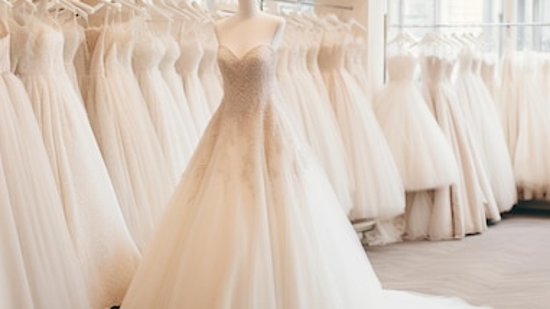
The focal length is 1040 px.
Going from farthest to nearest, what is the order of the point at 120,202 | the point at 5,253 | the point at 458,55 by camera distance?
the point at 458,55, the point at 120,202, the point at 5,253

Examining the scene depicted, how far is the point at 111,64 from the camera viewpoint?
4954 mm

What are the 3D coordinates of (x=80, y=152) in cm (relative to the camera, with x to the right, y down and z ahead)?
(-83, -1, 443)

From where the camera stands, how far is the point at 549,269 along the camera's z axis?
22.0 ft

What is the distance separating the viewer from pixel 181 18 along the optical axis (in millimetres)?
5683

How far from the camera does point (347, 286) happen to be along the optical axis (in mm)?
4311

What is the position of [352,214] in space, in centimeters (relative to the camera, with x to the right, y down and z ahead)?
(53, 40, 706)

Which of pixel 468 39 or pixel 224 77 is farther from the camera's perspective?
pixel 468 39

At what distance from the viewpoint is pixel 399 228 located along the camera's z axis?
7.86 m

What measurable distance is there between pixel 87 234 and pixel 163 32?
1.39m

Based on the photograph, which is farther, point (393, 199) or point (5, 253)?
point (393, 199)

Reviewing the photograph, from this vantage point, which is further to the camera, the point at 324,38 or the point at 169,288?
the point at 324,38

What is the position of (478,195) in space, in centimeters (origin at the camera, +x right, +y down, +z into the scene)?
(158, 32, 814)

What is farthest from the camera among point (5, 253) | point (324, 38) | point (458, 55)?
point (458, 55)

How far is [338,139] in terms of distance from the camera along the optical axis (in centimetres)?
692

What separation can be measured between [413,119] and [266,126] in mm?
3592

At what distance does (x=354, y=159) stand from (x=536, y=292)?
64.8 inches

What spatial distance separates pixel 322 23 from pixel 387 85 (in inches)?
41.1

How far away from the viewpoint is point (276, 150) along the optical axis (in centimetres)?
438

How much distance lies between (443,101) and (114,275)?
439 centimetres

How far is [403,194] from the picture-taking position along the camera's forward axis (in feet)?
24.3

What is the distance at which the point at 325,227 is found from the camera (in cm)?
438

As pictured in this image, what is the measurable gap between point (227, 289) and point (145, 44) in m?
1.57
